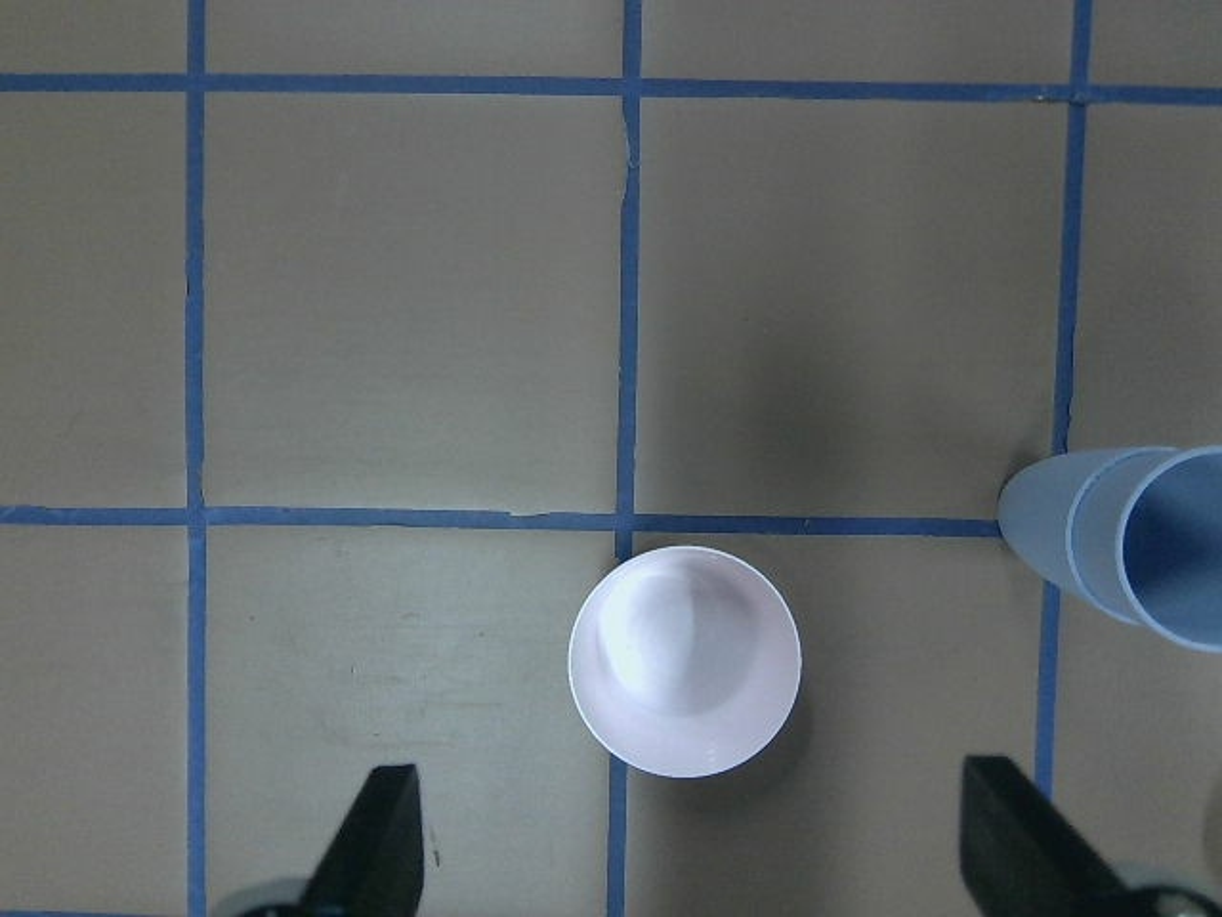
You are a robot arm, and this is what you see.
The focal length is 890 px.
Side to side, the width of the pale pink bowl is about 118mm.
